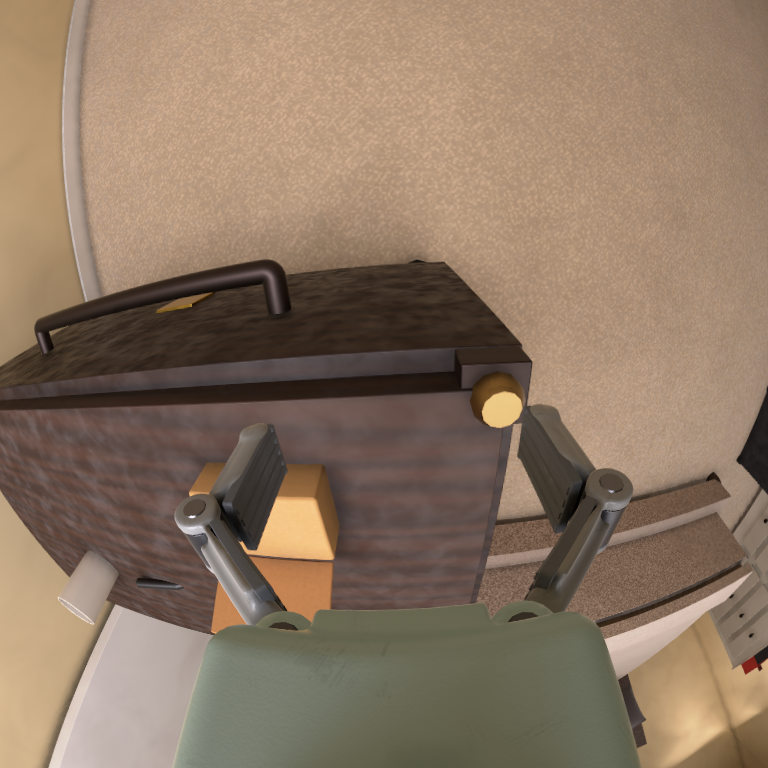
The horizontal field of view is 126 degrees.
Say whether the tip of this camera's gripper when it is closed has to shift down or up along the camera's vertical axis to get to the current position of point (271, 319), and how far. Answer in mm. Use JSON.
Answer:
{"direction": "up", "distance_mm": 112}

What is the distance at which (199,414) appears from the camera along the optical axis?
0.318m

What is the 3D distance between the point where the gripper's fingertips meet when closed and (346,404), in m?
0.176

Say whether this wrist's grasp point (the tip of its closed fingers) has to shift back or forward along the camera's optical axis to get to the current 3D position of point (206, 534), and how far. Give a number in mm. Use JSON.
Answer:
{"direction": "back", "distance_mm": 52}

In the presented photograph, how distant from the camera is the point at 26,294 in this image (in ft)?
2.207

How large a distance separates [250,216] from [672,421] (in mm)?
1910

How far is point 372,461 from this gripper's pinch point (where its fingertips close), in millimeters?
209

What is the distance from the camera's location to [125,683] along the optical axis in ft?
2.330

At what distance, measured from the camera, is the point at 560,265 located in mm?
971

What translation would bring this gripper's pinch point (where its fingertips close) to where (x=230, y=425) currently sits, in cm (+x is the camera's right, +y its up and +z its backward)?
(-15.8, -1.9, -18.7)

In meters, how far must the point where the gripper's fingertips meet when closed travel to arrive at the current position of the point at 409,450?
0.198

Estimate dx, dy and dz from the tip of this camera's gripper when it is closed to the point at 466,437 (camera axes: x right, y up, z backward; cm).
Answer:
(7.1, -2.8, -18.4)

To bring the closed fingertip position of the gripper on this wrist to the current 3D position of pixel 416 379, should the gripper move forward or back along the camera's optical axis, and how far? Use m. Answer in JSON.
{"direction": "forward", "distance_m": 0.188}

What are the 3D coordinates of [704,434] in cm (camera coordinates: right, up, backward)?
(168.0, -26.5, -127.0)

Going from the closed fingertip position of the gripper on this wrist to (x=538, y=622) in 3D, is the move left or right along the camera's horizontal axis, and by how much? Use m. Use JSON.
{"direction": "right", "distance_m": 0.019}

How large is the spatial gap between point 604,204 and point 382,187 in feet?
2.338

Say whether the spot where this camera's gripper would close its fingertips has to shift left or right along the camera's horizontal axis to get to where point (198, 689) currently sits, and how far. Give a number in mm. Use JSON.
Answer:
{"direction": "left", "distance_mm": 36}

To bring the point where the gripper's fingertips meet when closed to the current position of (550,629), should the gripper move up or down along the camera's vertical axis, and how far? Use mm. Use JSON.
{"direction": "down", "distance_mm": 17}

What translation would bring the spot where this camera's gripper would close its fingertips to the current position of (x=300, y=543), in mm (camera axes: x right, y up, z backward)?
(-92, -143, -194)

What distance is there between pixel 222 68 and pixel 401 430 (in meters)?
1.210
